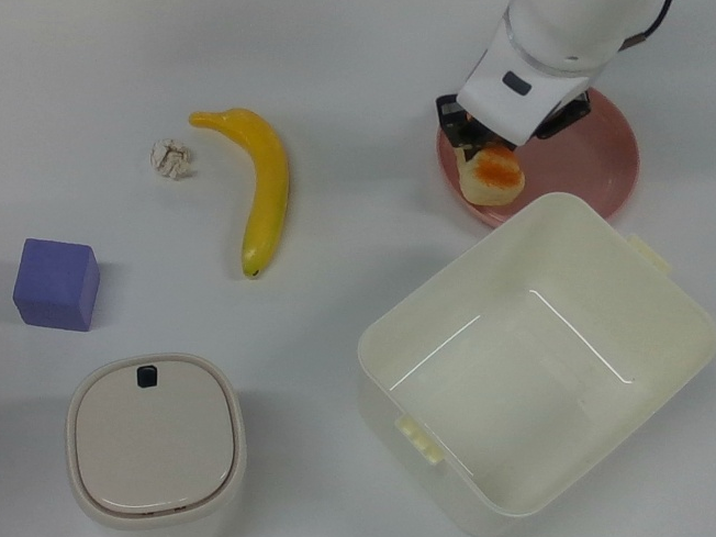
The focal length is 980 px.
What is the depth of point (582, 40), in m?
0.672
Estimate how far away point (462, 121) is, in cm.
85.8
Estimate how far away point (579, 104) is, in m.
0.859
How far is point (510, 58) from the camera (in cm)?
73.0
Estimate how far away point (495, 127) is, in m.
0.740
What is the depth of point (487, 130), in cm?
87.0
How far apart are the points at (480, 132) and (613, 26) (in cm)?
23.2
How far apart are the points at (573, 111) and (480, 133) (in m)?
0.083
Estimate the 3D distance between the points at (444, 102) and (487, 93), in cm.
12.2
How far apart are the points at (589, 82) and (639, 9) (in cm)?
10.0
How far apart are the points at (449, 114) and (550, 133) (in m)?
0.113
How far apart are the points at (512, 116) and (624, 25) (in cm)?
10.3
